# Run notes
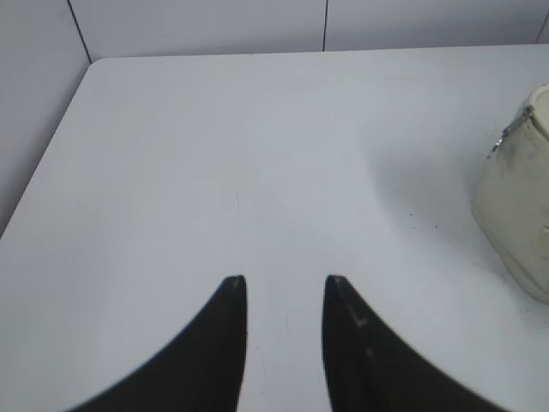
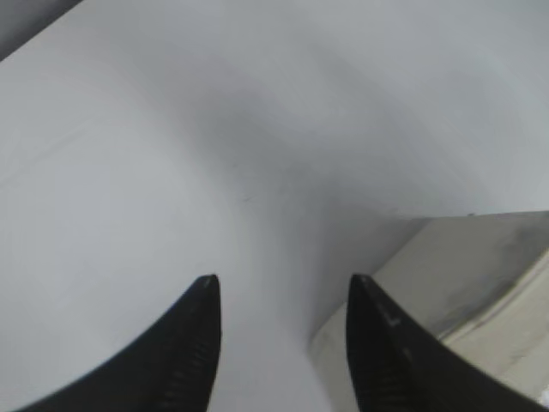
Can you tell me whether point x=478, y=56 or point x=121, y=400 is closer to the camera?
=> The closer one is point x=121, y=400.
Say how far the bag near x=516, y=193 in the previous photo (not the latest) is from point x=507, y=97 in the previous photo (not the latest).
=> Somewhere around 28.6 cm.
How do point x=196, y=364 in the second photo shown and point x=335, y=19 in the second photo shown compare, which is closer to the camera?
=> Point x=196, y=364 in the second photo shown, I think.
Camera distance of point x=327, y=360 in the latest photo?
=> About 32.5 cm.
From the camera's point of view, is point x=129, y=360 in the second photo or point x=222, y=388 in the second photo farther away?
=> Point x=222, y=388 in the second photo is further away.
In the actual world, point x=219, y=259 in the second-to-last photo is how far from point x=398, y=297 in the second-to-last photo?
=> 17.6 cm
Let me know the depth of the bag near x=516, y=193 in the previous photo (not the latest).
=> Looks like 37.6 cm.
